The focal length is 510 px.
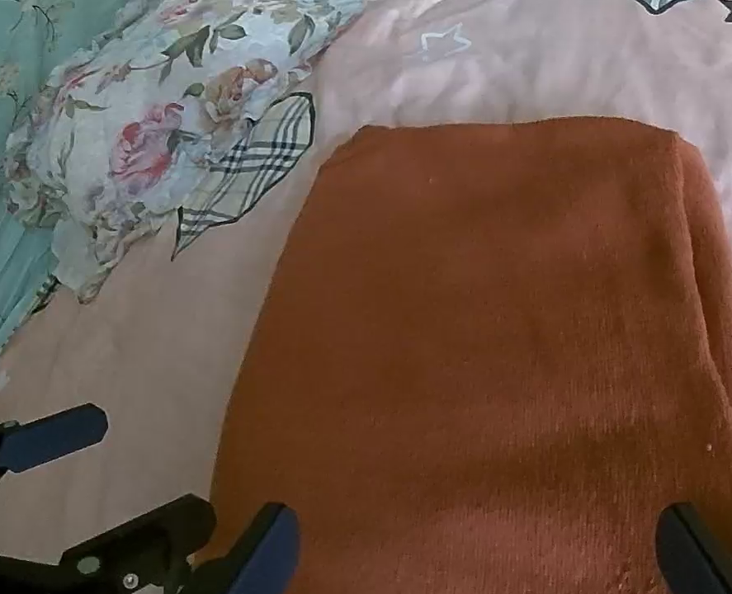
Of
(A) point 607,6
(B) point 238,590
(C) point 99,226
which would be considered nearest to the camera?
(B) point 238,590

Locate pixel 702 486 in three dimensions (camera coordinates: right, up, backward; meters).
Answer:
(0.097, -0.054, -0.117)

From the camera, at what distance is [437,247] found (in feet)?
0.775

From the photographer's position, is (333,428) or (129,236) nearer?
(333,428)

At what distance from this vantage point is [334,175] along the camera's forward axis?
1.064 feet

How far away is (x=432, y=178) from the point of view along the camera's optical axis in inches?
10.67

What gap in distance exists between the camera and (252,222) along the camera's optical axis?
411 mm

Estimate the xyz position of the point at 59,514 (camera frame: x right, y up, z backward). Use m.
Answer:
(-0.264, -0.160, -0.335)

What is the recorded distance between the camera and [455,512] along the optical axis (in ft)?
0.515

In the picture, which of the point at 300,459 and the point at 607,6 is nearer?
the point at 300,459

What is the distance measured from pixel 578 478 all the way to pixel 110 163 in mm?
542

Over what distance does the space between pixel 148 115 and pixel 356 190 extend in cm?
33.9

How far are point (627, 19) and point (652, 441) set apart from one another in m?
0.315

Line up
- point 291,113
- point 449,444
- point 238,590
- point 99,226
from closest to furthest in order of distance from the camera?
point 238,590 < point 449,444 < point 291,113 < point 99,226

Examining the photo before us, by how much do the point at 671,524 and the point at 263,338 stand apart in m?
0.212

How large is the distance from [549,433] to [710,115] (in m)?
0.213

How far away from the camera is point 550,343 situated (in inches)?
6.94

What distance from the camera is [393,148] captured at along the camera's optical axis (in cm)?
30.4

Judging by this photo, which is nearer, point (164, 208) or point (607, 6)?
point (607, 6)

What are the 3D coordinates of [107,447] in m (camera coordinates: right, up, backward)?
(-0.205, -0.105, -0.345)

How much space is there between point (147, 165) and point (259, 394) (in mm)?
392

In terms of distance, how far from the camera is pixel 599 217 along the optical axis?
0.199 metres

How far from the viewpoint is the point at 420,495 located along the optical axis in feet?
0.546
